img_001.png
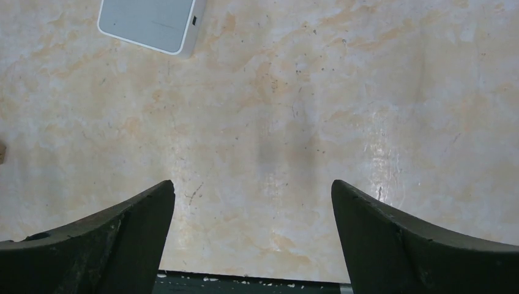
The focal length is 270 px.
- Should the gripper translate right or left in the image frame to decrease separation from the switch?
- Left.
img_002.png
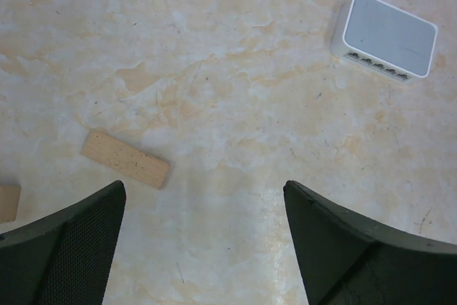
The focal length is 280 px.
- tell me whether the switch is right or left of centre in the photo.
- Right.
